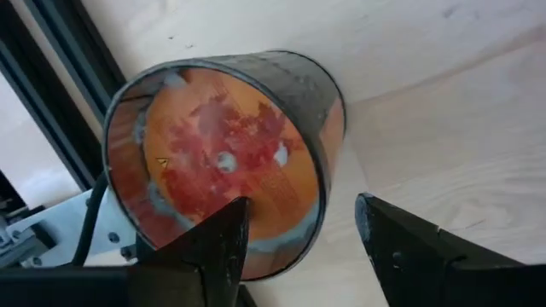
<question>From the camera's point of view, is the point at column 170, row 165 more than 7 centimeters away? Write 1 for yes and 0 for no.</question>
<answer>1</answer>
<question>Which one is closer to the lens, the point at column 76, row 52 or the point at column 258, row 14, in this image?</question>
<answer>The point at column 258, row 14.</answer>
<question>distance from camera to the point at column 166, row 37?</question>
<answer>Roughly 15.0 centimeters.</answer>
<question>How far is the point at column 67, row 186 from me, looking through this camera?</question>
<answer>Roughly 21.6 centimeters.</answer>
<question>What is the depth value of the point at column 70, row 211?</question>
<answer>Roughly 20.0 centimeters.</answer>
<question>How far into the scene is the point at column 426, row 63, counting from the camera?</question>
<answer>Roughly 12.3 centimeters.</answer>
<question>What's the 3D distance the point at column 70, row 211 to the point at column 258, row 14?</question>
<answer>Roughly 19.2 centimeters.</answer>
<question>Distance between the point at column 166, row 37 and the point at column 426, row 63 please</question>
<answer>Roughly 13.2 centimeters.</answer>
